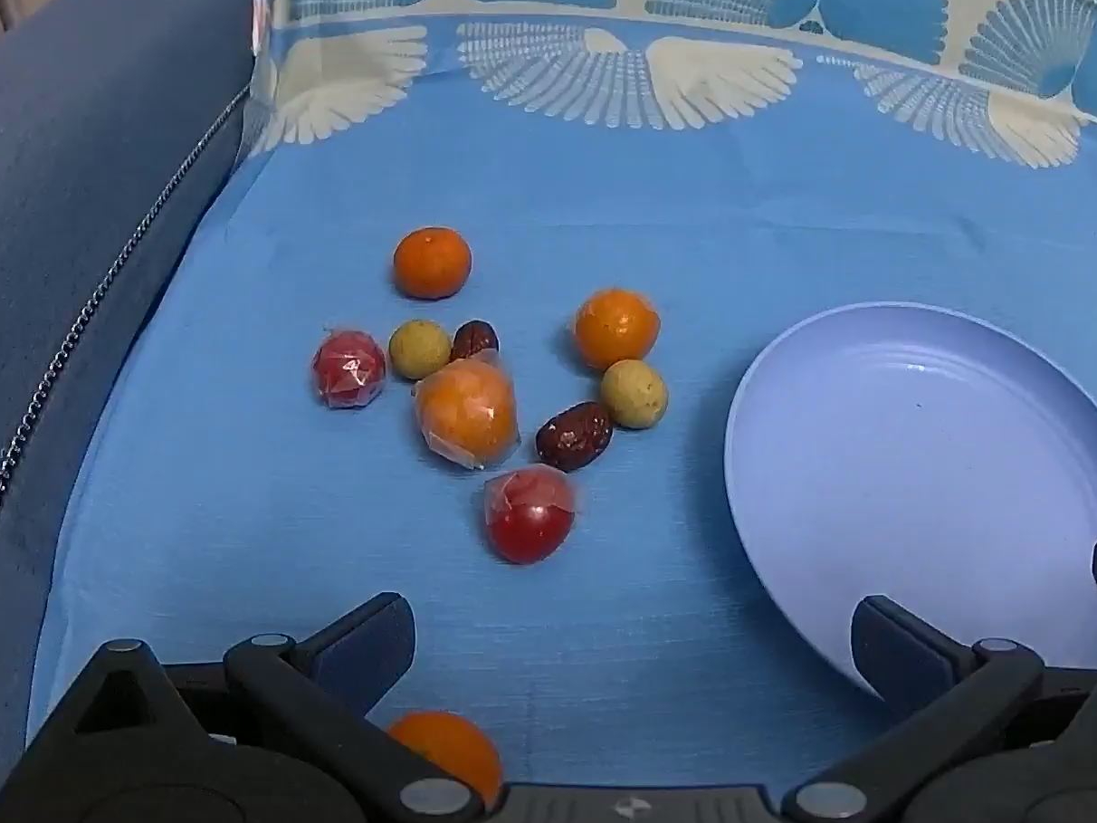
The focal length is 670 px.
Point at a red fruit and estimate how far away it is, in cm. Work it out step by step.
Pixel: (533, 501)
Opposite edges: (519, 468), (542, 559)
Size in pixels = √((542 - 519)² + (559 - 468)²) = 94 px
Actual size ≈ 3.2 cm
Distance = focal length × actual size / size in pixels = 670 × 3.2 / 94 = 22.8 cm
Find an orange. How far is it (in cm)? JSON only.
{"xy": [433, 259], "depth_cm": 29.6}
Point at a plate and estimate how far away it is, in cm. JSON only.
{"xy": [910, 455], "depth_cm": 26.8}
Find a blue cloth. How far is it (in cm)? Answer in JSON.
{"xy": [232, 509], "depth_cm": 23.3}
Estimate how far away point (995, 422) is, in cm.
27.5
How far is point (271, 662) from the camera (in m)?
0.083
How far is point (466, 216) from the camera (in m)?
0.352
